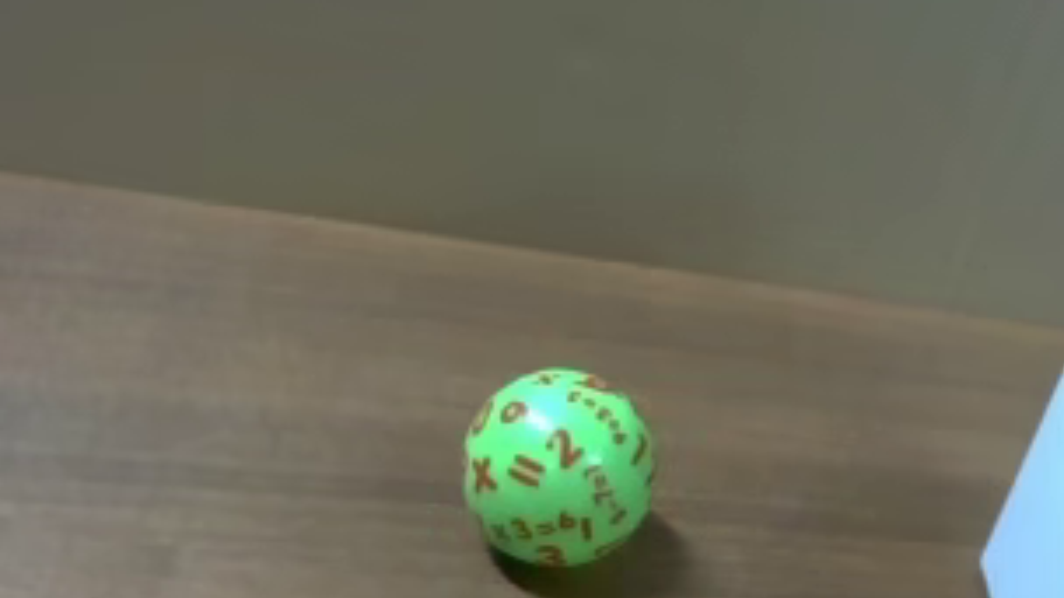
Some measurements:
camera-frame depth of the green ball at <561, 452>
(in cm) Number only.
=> 35.2
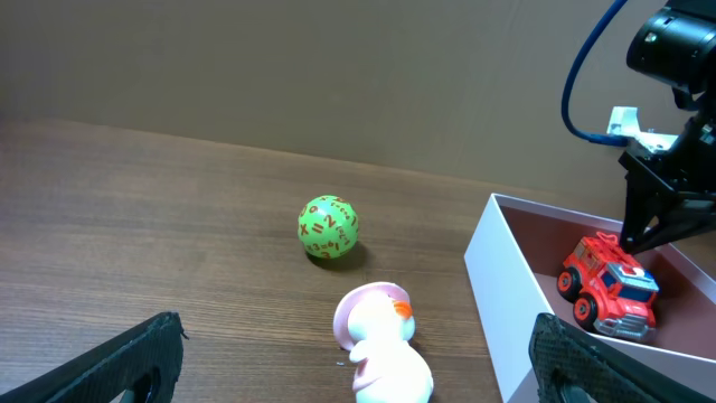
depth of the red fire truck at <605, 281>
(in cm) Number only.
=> 35.4
